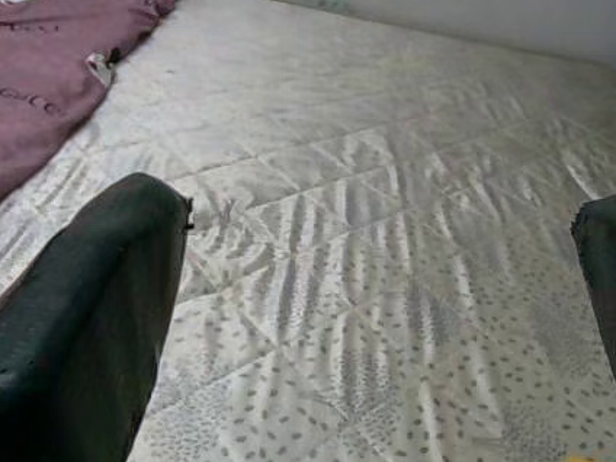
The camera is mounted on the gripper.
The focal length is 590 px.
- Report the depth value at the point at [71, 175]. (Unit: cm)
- 71.4 centimeters
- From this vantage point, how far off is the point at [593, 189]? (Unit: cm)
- 90.6 centimeters
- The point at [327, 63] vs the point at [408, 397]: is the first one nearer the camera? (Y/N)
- N
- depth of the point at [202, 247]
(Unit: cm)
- 65.2 centimeters
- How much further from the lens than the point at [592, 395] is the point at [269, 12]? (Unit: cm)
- 71.3 centimeters
